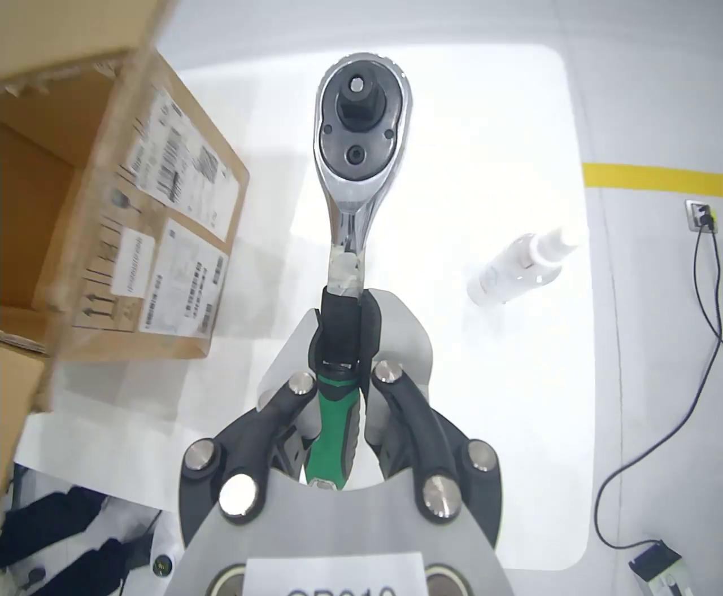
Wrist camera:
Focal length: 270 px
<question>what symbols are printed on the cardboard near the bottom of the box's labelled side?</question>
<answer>a pair of arrows</answer>
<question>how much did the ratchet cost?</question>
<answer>there's no way to tell its price from this photo.</answer>
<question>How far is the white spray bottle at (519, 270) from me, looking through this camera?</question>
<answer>19.4 centimeters</answer>
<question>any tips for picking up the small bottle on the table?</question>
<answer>grip it gently around the middle of its body so you don't squash it or press the top.</answer>
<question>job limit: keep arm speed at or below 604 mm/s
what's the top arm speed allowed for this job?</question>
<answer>the arm can go up to 604 mm/s.</answer>
